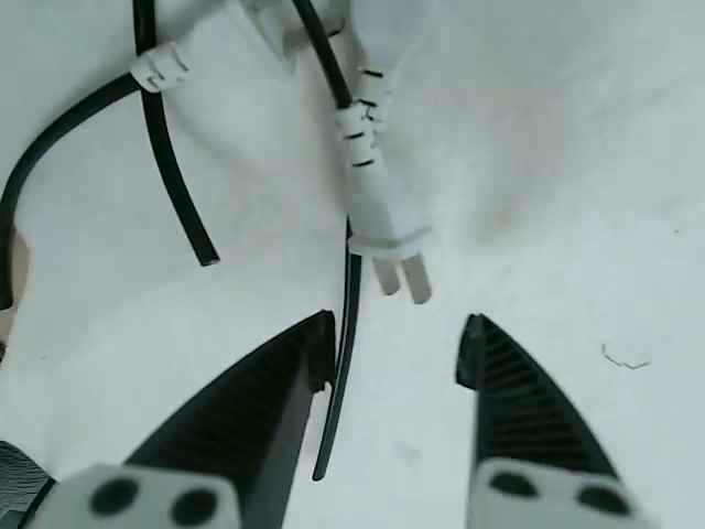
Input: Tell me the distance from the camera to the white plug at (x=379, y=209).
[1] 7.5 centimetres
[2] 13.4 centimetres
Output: 2
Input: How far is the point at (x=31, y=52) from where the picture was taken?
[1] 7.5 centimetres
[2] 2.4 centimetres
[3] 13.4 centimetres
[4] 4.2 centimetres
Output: 3
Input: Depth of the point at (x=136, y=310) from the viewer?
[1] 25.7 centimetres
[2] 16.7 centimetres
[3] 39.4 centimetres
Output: 2
